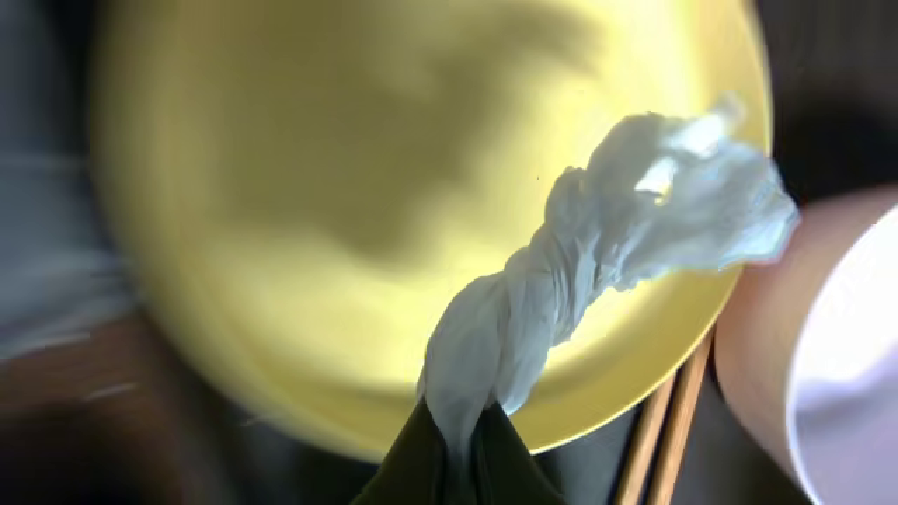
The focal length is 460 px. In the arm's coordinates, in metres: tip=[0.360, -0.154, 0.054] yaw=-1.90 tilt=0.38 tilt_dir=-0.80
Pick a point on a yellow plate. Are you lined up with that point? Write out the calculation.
Yellow plate: at (341, 138)
Spot straight below the gripper: (418, 332)
Error right in the image ≈ -0.024 m
Error up in the image ≈ 0.064 m
Image right, in the arm's axes = (cos(yaw), sin(yaw)) = (cos(-1.90), sin(-1.90)) = (-0.323, -0.946)
Image up, in the arm's axes = (-sin(yaw), cos(yaw)) = (0.946, -0.323)
Move = error right · image right + error up · image up = -0.024 · (-0.323, -0.946) + 0.064 · (0.946, -0.323) = (0.068, 0.002) m
Goal = tip + move = (0.360, -0.154) + (0.068, 0.002) = (0.428, -0.152) m
Length of the move = √(0.068² + 0.002²) = 0.068 m
Lined up (within 0.02 m)? 0.068 ≥ 0.02, so no
